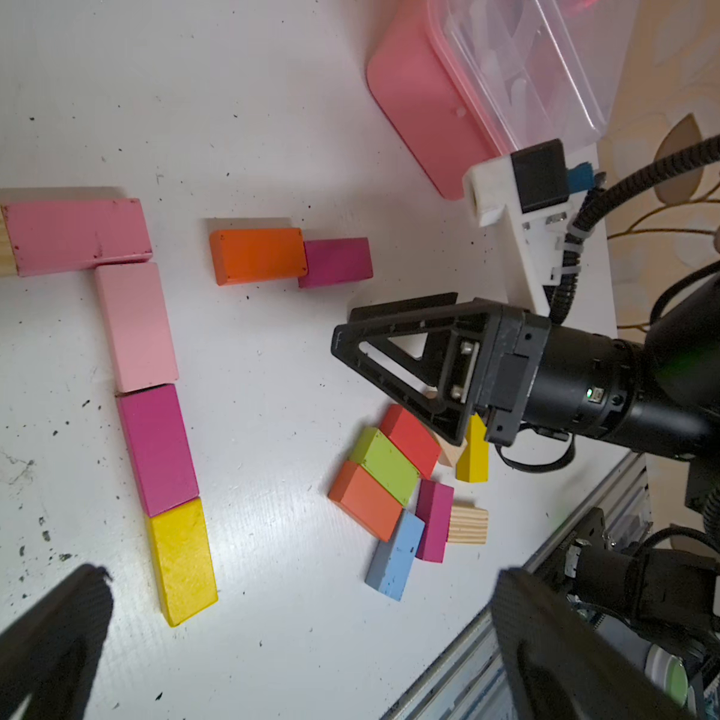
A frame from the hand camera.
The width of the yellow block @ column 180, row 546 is 2.9 cm.
